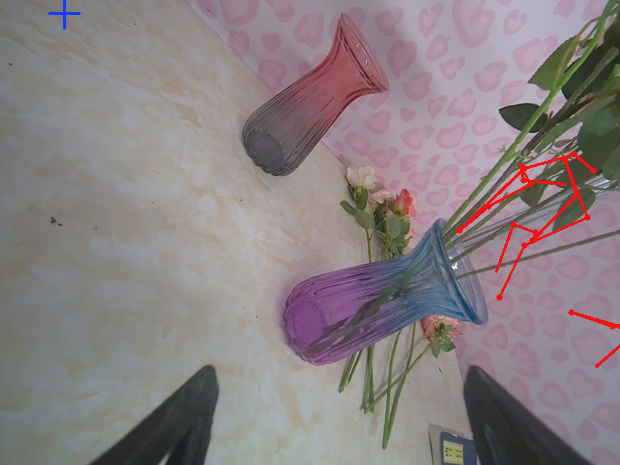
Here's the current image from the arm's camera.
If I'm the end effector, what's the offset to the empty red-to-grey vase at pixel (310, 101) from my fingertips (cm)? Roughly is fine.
3 cm to the left, 8 cm up, 33 cm forward
